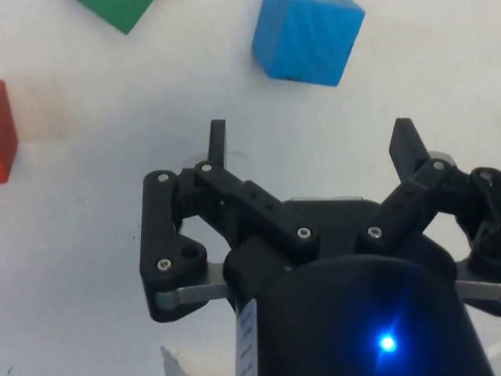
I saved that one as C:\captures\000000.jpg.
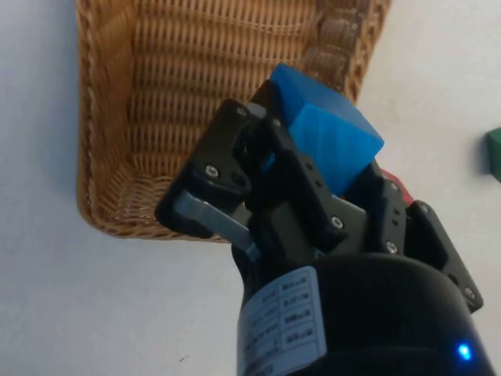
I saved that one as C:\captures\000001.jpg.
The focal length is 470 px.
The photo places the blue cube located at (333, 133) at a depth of 21 cm.
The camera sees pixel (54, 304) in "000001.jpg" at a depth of 50 cm.
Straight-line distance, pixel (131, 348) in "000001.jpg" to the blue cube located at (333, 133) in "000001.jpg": 43 cm.
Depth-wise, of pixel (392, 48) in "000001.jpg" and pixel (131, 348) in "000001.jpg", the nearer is pixel (392, 48) in "000001.jpg".
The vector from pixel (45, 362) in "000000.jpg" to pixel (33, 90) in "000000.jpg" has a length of 31 cm.
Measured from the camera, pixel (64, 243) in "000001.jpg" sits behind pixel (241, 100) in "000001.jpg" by 8 cm.
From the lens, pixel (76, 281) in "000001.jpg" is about 48 cm away.
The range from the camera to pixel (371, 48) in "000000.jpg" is 36 cm.
